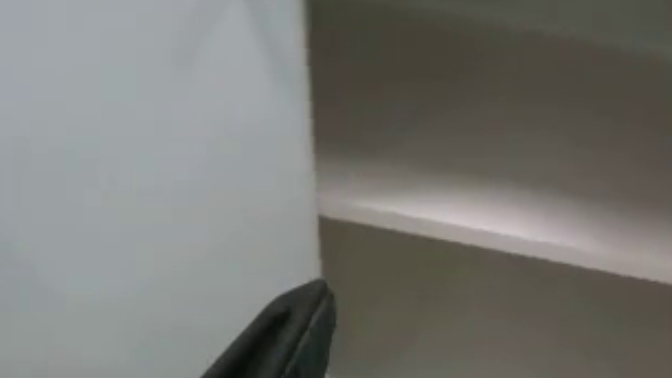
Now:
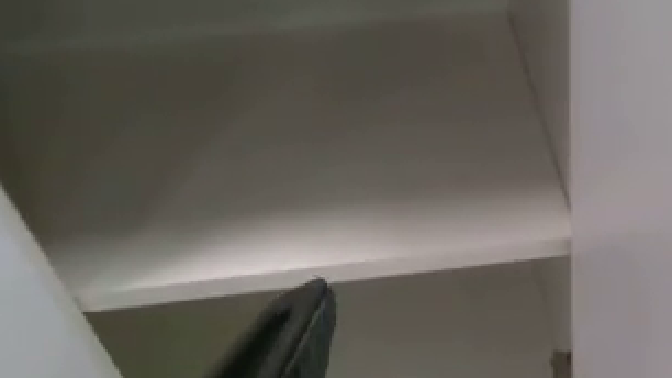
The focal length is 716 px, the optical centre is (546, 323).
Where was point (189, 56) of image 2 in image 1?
[438, 26]
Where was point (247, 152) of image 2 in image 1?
[479, 123]
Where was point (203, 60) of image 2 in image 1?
[449, 33]
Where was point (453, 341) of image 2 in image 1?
[585, 350]
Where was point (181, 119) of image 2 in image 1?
[424, 78]
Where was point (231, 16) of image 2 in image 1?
[482, 3]
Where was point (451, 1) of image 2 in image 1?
out of view
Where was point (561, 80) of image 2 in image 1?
out of view
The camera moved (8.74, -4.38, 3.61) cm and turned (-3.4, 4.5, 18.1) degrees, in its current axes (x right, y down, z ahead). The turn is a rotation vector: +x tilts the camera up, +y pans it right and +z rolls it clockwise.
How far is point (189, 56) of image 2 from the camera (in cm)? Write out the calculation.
In image 1: (438, 26)
Lens distortion: small
Corrected for the turn = (438, 26) rotated by (3.4, -4.5, -18.1) degrees = (279, 29)
Parallax in x = 279 − 189 = 90 px
Pixels from centre = 279 − 546 = -267 px
Depth = (focal length × move right − pixels from centre × move ahead) ÷ parallax = (716 × 8.74 − (-267) × 3.61) ÷ 90 = (6257.84 − (-963.87)) ÷ 90 = 7221.71 ÷ 90 = 80.2 cm
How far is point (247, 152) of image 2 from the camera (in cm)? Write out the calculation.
In image 1: (479, 123)
Lens distortion: small
Corrected for the turn = (479, 123) rotated by (3.4, -4.5, -18.1) degrees = (353, 115)
Parallax in x = 353 − 247 = 106 px
Pixels from centre = 353 − 546 = -193 px
Depth = (focal length × move right − pixels from centre × move ahead) ÷ parallax = (716 × 8.74 − (-193) × 3.61) ÷ 106 = (6257.84 − (-696.73)) ÷ 106 = 6954.57 ÷ 106 = 65.6 cm
